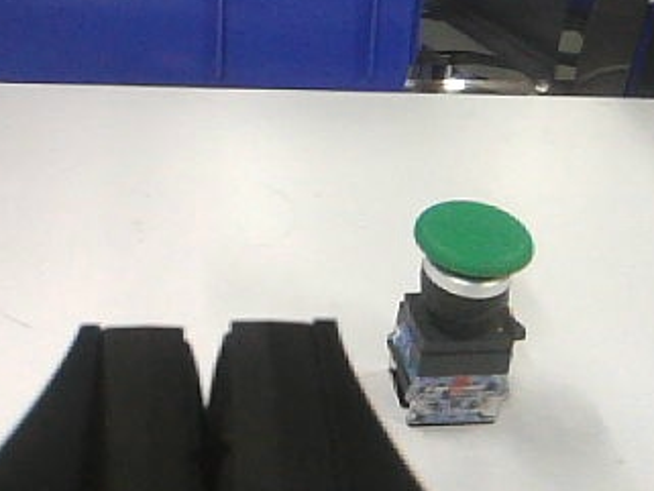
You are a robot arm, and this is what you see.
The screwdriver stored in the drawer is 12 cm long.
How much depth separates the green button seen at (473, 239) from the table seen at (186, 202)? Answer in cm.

12.9 centimeters

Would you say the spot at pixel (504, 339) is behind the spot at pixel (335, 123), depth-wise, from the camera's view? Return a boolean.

false

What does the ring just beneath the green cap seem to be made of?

Shiny metal

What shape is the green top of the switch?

Round, like a mushroom cap

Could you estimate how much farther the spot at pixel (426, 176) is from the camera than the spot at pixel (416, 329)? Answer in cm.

15.6 centimeters

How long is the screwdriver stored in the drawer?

12 cm

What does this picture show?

A push-button switch with a green top stands on a white surface in front of a black gripper, with a blue object behind.

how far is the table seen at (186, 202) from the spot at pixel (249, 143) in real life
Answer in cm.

6.2 centimeters

